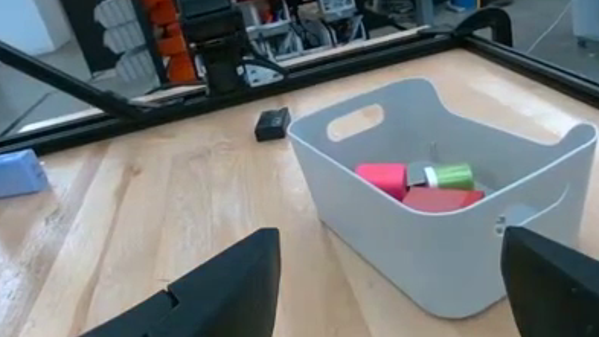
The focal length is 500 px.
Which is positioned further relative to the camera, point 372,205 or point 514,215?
point 372,205

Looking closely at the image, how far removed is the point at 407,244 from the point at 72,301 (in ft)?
0.891

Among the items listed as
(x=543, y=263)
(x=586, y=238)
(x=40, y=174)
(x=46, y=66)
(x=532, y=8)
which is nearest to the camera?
(x=543, y=263)

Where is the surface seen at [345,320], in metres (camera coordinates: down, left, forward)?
(0.095, -0.029, 0.305)

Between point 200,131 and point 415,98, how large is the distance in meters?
0.337

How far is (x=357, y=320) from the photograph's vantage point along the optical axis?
0.303m

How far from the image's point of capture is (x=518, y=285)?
9.3cm

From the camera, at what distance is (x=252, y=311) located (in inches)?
3.33

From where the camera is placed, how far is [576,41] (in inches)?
127.02

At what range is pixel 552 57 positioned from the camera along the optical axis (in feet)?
10.123

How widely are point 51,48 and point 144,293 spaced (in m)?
5.302

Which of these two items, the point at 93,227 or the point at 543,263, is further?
the point at 93,227

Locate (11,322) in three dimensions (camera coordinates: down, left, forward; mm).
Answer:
(116, 216, 390)

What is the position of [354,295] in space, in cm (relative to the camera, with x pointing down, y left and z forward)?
(8.3, -3.7, 32.4)

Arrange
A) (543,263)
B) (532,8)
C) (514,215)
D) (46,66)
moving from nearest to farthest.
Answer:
1. (543,263)
2. (514,215)
3. (46,66)
4. (532,8)

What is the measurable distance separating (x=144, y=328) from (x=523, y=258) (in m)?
0.068

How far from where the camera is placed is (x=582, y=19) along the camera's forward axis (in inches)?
120.25

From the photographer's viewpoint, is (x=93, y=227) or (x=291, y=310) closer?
(x=291, y=310)

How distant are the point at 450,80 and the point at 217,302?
0.623 meters

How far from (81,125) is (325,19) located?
1.838 metres

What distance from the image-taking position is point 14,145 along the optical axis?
733 mm

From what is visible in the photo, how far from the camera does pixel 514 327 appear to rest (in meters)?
0.269

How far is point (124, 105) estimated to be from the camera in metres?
0.721
